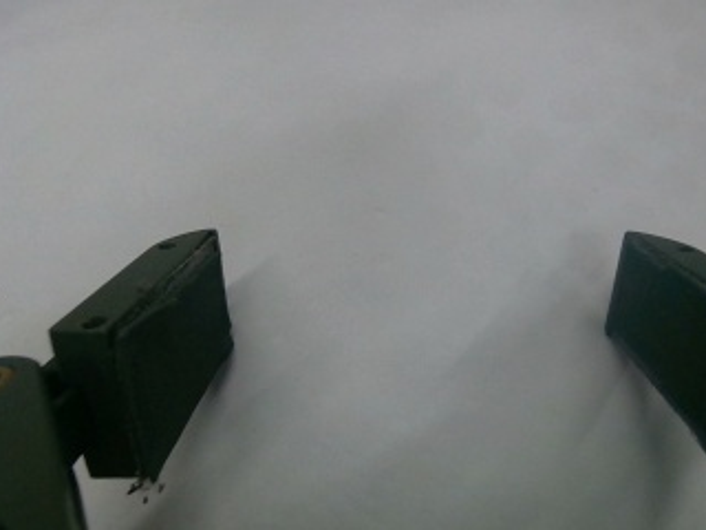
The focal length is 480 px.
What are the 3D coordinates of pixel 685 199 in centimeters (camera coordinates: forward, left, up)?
(11.2, -8.2, 1.6)

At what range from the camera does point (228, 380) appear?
99mm

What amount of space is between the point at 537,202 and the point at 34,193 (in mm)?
121

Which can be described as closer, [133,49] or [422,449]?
[422,449]

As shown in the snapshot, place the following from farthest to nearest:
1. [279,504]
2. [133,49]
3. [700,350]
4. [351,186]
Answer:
[133,49], [351,186], [279,504], [700,350]

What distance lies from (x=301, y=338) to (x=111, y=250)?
0.049 m

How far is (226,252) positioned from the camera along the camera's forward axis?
111mm

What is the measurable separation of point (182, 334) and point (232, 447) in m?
0.031

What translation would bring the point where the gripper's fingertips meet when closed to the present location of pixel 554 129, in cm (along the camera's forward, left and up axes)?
(1.2, -3.5, 3.8)

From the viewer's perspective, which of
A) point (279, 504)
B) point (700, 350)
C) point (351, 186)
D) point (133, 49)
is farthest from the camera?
point (133, 49)

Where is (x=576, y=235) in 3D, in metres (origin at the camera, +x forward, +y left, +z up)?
(0.109, -0.053, 0.007)

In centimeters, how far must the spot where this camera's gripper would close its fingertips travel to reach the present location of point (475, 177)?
2.7

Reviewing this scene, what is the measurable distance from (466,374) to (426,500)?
25 mm

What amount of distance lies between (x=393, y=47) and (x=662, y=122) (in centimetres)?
7.7

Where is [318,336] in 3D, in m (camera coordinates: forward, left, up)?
(0.102, 0.007, -0.015)

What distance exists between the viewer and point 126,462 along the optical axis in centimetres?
6.4

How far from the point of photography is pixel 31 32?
0.472 ft

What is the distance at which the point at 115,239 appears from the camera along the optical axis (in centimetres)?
11.4

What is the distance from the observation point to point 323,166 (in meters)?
0.120

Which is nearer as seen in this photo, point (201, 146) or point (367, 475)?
point (367, 475)

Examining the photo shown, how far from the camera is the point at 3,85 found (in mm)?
135

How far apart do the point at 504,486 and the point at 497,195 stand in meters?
0.065

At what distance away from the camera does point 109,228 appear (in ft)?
0.377

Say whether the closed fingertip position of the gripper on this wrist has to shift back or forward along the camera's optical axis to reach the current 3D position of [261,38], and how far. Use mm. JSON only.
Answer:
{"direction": "forward", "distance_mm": 29}

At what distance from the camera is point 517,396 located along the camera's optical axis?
3.72 inches

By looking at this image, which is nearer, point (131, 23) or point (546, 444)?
point (546, 444)

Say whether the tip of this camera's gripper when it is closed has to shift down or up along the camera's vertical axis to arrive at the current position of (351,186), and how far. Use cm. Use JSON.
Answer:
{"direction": "up", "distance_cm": 2.1}
